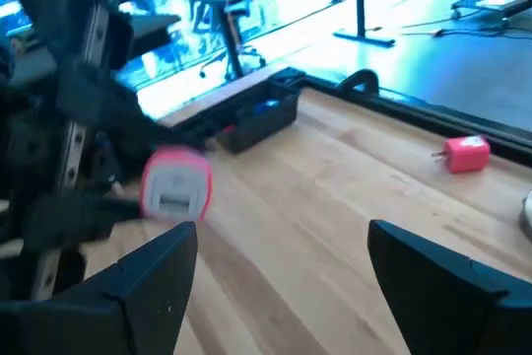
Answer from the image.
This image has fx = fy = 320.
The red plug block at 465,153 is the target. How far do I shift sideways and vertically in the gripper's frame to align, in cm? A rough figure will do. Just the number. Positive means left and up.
-23, -5
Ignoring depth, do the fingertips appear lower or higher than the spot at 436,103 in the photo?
lower
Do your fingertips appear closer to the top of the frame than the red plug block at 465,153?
no
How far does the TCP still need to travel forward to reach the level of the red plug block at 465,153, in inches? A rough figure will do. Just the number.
10
